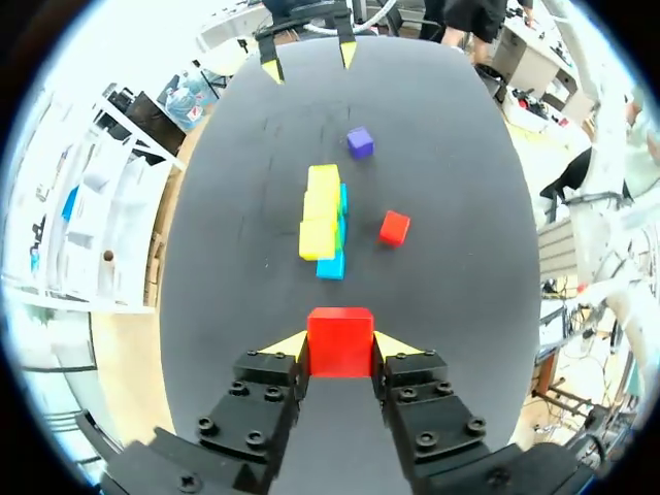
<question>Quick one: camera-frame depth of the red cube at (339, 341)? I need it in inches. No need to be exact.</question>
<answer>roughly 4 inches</answer>
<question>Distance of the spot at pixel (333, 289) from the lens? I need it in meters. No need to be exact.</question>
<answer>roughly 0.28 meters</answer>
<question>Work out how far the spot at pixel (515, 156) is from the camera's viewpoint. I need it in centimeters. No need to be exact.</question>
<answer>roughly 29 centimeters</answer>
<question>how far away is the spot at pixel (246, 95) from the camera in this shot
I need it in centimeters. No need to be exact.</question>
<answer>roughly 39 centimeters</answer>
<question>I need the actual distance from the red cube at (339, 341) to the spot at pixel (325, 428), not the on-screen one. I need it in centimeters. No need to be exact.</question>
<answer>roughly 26 centimeters</answer>
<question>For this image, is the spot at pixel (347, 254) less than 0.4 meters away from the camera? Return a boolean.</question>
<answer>true</answer>
